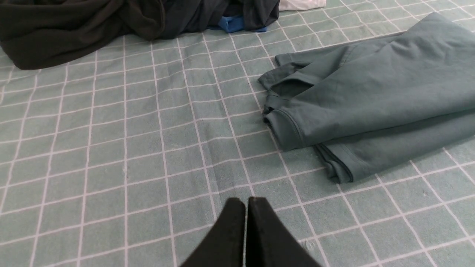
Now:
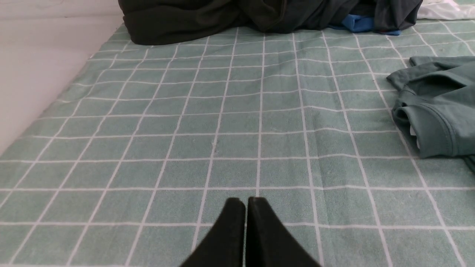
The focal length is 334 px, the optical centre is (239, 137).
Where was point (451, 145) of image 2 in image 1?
[301, 141]
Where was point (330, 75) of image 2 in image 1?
[214, 82]
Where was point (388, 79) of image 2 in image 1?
[259, 81]
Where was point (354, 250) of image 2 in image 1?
hidden
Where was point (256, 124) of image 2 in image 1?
[158, 143]
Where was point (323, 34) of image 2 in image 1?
[204, 37]
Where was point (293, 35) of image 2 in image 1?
[177, 41]
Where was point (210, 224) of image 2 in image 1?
[136, 244]
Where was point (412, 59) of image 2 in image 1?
[276, 58]
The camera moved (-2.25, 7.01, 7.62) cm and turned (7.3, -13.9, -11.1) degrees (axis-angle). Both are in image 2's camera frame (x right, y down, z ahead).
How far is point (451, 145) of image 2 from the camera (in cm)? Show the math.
Same point in image 1: (301, 141)
Lens distortion: small
Corrected for the turn = (301, 141) rotated by (-7.3, 13.9, 11.1) degrees = (385, 207)
Parallax in x = 385 - 451 = -66 px
Pixels from centre = 385 - 239 = 146 px
Depth = (focal length * move right - pixels from centre * move ahead) / parallax = (334 * (-2.25) - 146 * 7.62) / (-66) = (-751.5 - 1112.52) / (-66) = -1864.02 / (-66) = 28.2 cm
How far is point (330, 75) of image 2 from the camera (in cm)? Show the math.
Same point in image 1: (214, 82)
Lens distortion: small
Corrected for the turn = (214, 82) rotated by (-7.3, 13.9, 11.1) degrees = (302, 129)
Parallax in y = 129 - 75 = 54 px
Pixels from centre = 129 - 137 = -8 px
Depth = (focal length * move down - pixels from centre * move ahead) / parallax = (334 * 7.01 - (-8) * 7.62) / 54 = (2341.34 - (-60.96)) / 54 = 2402.3 / 54 = 44.5 cm
